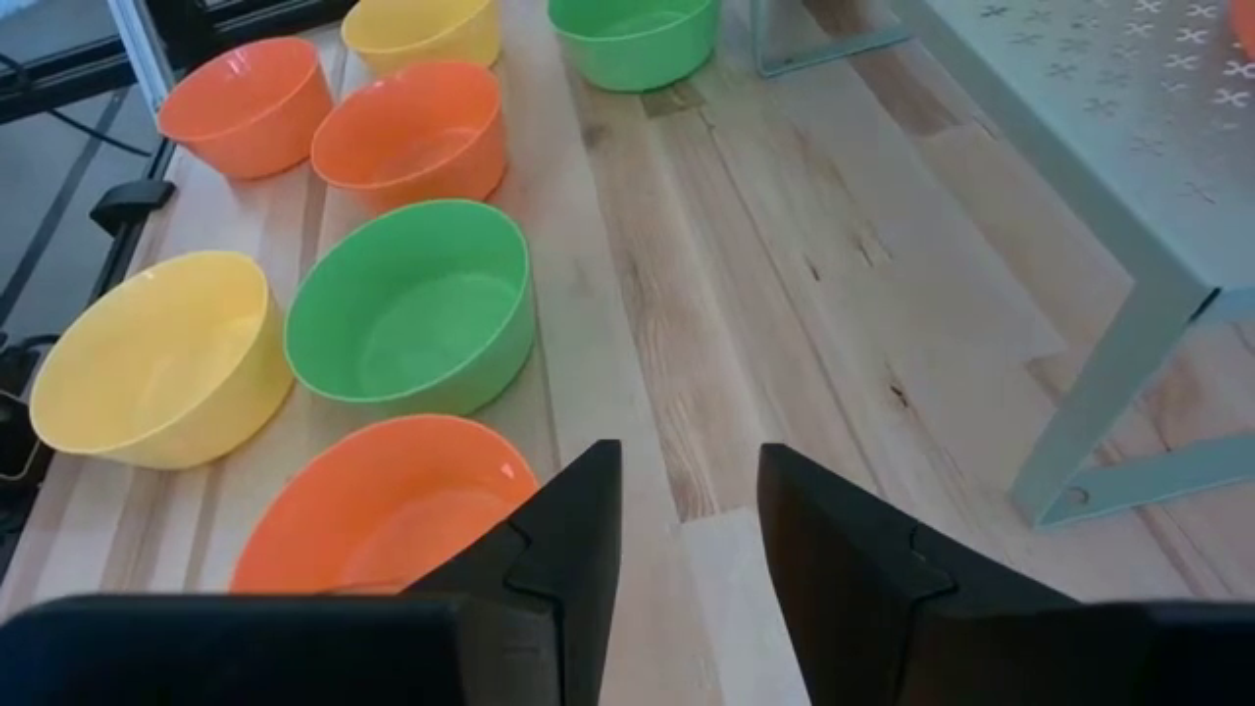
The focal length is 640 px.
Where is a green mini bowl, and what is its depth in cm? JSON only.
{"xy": [412, 320], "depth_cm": 34.0}
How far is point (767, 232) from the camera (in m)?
0.332
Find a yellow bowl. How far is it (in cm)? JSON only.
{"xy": [163, 383], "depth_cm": 35.0}
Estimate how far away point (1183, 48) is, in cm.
15.2
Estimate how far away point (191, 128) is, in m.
0.459
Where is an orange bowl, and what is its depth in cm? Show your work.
Position in the image: (242, 85)
Edge pixels: (171, 138), (325, 87)
Size in pixels = sqrt((325 - 171)^2 + (138 - 87)^2) = 162 px
Physical size: about 11.2 cm
Depth = focal length * physical size / size in pixels = 640 * 11.2 / 162 = 44.2 cm
